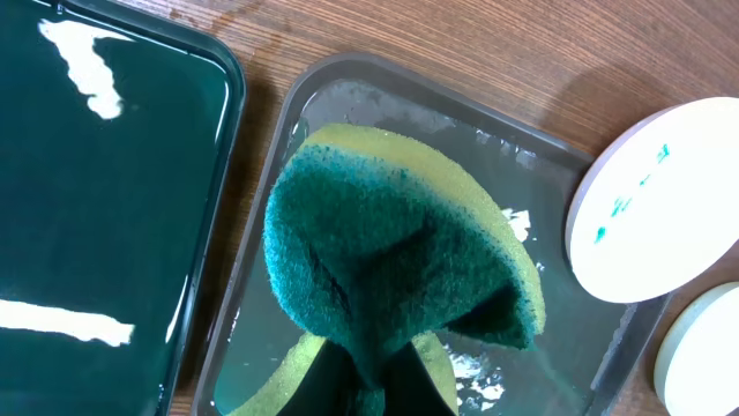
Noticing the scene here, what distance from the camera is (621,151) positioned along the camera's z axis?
28.2cm

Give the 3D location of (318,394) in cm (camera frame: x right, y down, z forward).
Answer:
(-0.8, 3.0, 6.0)

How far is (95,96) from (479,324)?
23.3 centimetres

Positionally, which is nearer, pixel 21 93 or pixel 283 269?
pixel 283 269

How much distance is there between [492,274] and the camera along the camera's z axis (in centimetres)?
7.5

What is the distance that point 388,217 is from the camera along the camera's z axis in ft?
0.244

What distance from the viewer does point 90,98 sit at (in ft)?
0.676

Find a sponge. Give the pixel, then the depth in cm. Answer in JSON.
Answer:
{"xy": [393, 266], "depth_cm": 7.8}

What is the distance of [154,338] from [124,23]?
193 mm

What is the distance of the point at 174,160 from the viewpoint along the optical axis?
0.226 m

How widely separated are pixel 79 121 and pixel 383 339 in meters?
0.224

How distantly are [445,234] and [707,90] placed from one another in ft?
1.327

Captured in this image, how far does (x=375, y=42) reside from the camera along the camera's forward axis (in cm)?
24.3

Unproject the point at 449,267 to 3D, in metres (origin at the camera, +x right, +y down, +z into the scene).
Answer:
(0.016, 0.012, 0.075)

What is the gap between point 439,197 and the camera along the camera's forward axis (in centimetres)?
7.2

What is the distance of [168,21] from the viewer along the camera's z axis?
0.668ft

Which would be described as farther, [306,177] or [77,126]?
[77,126]

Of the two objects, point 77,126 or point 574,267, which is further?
point 574,267
